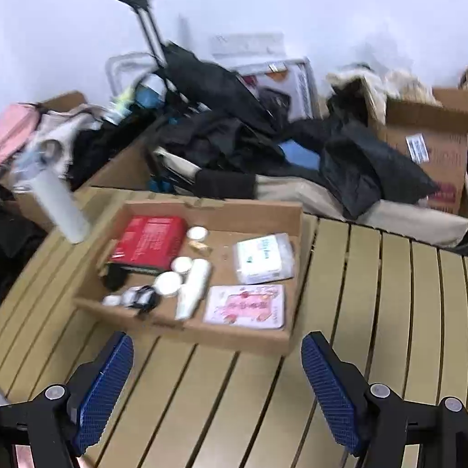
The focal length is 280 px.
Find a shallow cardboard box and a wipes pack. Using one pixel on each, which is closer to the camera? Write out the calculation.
Shallow cardboard box: at (186, 328), depth ≈ 33.0 cm
Wipes pack: at (264, 256), depth ≈ 38.8 cm
Compare the depths: 33.0 < 38.8
Answer: shallow cardboard box
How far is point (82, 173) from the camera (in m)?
0.692
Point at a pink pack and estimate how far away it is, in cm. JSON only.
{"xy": [245, 306], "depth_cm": 37.3}
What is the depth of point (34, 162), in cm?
39.7
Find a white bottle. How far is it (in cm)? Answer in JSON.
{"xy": [195, 287], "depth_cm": 40.6}
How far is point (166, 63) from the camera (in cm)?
63.9
